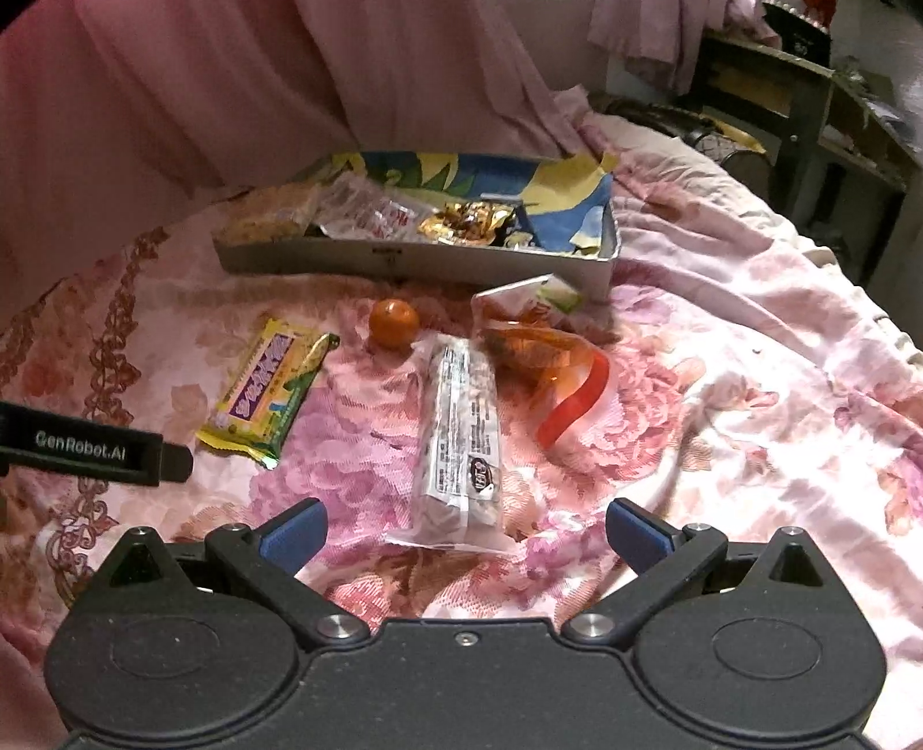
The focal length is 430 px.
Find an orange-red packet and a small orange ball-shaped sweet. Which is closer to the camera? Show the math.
Orange-red packet: pixel (548, 364), depth ≈ 24.6 cm
Small orange ball-shaped sweet: pixel (394, 323), depth ≈ 27.8 cm
Comparison: 24.6 < 27.8
Answer: orange-red packet
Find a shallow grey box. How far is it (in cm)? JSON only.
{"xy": [404, 263], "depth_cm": 31.2}
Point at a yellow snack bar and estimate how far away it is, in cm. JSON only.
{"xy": [269, 387], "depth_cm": 25.3}
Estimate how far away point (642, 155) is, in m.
0.46
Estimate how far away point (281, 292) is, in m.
0.32
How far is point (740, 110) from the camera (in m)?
0.59
